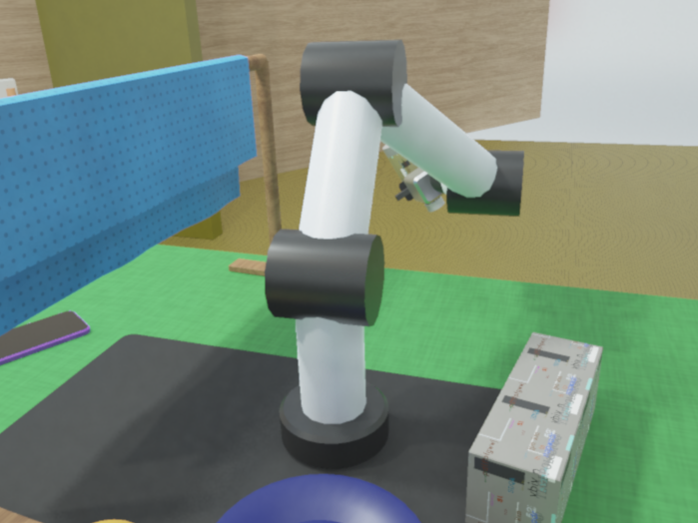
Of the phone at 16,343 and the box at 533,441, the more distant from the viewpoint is the phone.
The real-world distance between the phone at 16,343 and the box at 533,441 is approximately 0.62 m.
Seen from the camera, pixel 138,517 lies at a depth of 0.51 m.
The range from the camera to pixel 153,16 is 2.59 m.
